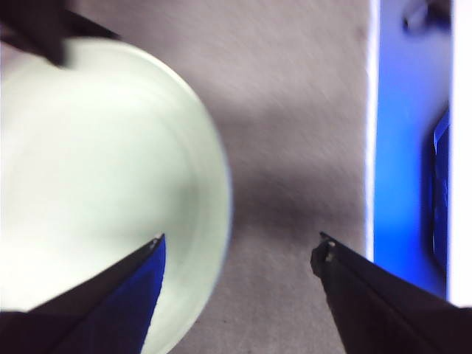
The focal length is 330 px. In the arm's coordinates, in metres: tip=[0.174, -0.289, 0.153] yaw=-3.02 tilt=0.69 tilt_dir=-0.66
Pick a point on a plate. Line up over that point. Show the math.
Plate: pixel (96, 184)
Where the gripper would land: (333, 229)
Error right in the image ≈ -0.136 m
Error up in the image ≈ 0.034 m
Image right, in the arm's axes = (cos(yaw), sin(yaw)) = (cos(-3.02), sin(-3.02)) = (-0.993, -0.121)
Image up, in the arm's axes = (-sin(yaw), cos(yaw)) = (0.121, -0.993)
Move = error right * image right + error up * image up = -0.136 * (-0.993, -0.121) + 0.034 * (0.121, -0.993) = (0.139, -0.017) m
New position = tip + move = (0.174, -0.289) + (0.139, -0.017) = (0.313, -0.306) m
Distance to move = sqrt(0.139^2 + (-0.017)^2) = 0.140 m
Lined up before the move (within 0.02 m)? 0.140 >= 0.02, so no
